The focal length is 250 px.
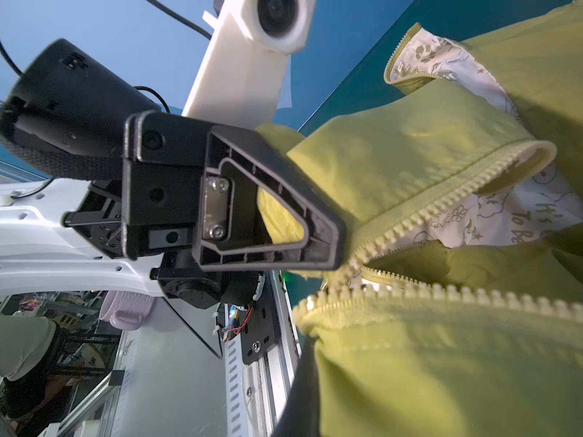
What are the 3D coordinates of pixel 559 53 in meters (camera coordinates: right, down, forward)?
(0.226, -0.130, 0.175)

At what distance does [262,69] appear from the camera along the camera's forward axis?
0.123 meters

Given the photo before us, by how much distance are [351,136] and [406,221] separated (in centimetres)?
4.6

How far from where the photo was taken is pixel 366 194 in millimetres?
79

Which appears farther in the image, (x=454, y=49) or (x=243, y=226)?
(x=454, y=49)

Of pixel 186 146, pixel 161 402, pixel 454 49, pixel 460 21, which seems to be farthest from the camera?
pixel 161 402

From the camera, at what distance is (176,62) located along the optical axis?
1.540 ft

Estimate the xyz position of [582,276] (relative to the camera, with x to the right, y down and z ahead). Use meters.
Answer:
(0.183, 0.035, 0.137)

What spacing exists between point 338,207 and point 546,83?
23.6cm

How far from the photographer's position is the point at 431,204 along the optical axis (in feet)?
0.240

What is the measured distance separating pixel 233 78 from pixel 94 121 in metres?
0.095

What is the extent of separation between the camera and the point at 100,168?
16.9 cm

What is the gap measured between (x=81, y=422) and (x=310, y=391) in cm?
92.1

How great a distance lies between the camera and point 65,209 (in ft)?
0.735

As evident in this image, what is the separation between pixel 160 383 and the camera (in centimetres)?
51.8

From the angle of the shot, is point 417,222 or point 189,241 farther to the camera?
point 189,241

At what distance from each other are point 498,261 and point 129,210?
244 millimetres

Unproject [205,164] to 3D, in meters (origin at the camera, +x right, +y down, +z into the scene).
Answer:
(-0.038, -0.023, 0.115)

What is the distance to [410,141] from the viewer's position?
0.319ft

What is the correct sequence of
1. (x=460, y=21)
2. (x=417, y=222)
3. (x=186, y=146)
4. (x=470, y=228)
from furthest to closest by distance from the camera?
(x=460, y=21) > (x=470, y=228) > (x=186, y=146) > (x=417, y=222)

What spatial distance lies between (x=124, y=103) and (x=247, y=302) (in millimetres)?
299

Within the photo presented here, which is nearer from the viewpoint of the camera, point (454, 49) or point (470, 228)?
point (470, 228)

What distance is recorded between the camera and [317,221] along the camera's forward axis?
0.266 ft
